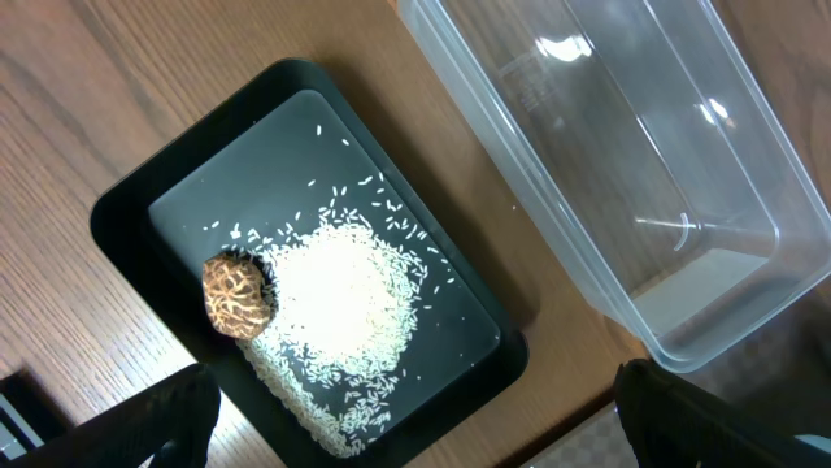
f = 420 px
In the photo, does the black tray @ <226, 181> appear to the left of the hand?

Yes

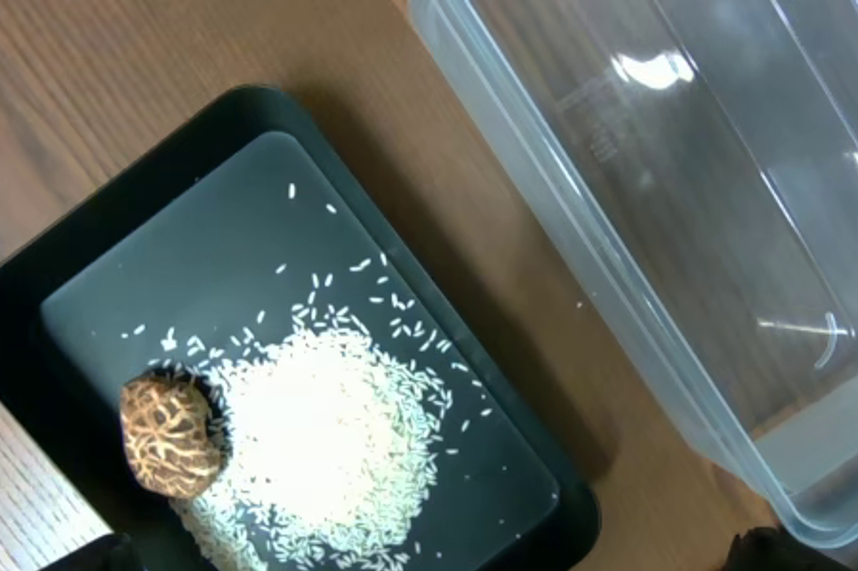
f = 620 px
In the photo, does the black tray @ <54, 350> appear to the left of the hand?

Yes

